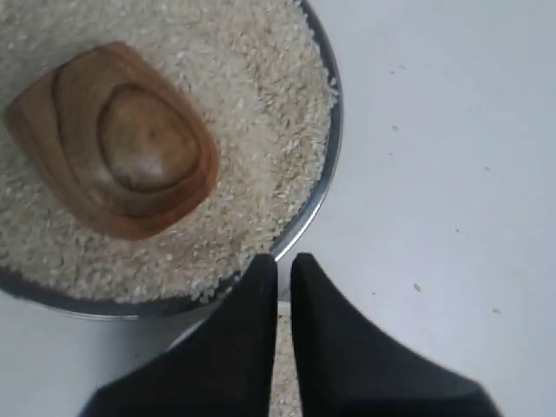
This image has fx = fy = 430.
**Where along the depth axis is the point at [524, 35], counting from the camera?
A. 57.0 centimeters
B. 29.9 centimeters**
B.

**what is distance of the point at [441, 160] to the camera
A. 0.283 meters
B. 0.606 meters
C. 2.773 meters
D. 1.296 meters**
A.

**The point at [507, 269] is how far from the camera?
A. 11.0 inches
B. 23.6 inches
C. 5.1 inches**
A.

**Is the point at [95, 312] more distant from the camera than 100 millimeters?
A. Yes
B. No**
A.

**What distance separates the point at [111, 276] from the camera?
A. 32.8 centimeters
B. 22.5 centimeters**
B.

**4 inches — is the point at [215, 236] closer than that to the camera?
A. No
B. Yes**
A.

